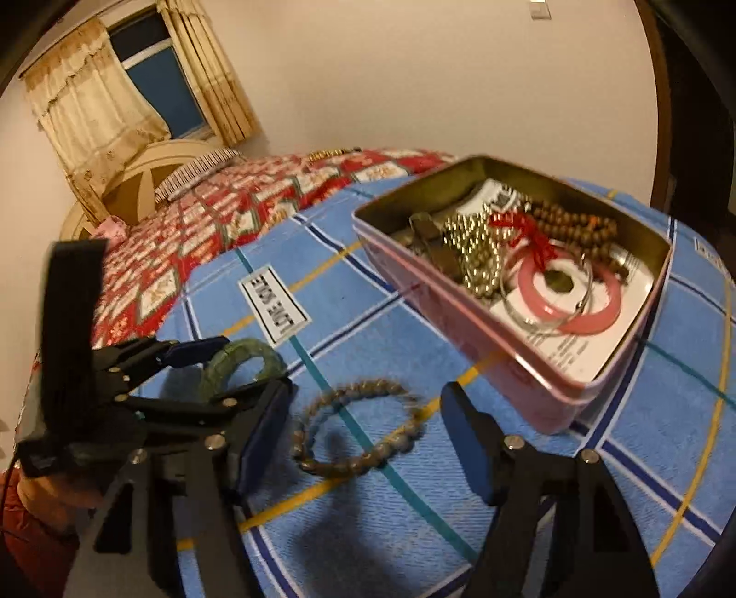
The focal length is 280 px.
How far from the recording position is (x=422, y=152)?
1.689ft

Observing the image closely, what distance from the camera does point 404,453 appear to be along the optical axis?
0.396ft

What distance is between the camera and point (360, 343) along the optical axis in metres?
0.18

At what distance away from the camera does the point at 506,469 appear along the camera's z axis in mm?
65

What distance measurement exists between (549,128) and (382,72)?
0.91 m

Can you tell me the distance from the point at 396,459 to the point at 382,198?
18.3 cm

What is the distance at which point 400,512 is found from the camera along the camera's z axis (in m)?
0.10

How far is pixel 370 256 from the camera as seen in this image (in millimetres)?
217

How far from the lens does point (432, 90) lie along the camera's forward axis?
1.02m

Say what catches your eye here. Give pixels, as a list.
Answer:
- pink bangle (593,317)
- green bracelet (248,347)

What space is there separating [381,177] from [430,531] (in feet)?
1.41

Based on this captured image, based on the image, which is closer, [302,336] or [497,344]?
[497,344]

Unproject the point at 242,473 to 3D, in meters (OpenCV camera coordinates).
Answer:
(-0.032, 0.044, 0.064)

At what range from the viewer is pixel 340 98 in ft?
4.75

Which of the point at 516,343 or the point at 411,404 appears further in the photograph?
the point at 411,404

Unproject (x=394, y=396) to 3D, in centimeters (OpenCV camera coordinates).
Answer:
(1.9, 4.3, 14.4)

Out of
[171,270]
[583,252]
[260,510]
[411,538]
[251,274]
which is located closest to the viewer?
[411,538]

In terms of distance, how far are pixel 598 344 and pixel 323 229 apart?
0.26 m
